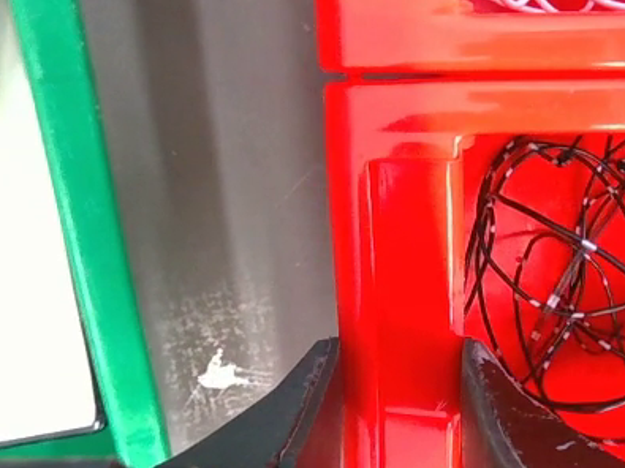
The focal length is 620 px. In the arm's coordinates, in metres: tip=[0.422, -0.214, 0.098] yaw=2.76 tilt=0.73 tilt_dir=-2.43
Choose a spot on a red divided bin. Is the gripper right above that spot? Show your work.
Red divided bin: pixel (394, 10)
Going straight down, the gripper lands at: (401, 355)
Offset right in the image: about -0.010 m
Offset up in the image: about 0.074 m
Image right, in the arm's axes = (cos(yaw), sin(yaw)) = (cos(2.76), sin(2.76)) = (-0.928, 0.372)
Image up, in the arm's axes = (-sin(yaw), cos(yaw)) = (-0.372, -0.928)
Move = offset right * image right + offset up * image up = -0.010 * (-0.928, 0.372) + 0.074 * (-0.372, -0.928) = (-0.018, -0.072) m
New position = tip + move = (0.422, -0.214) + (-0.018, -0.072) = (0.404, -0.286) m
Distance to move = sqrt((-0.018)^2 + (-0.072)^2) = 0.074 m
Lined up (within 0.02 m)? 0.074 >= 0.02, so no
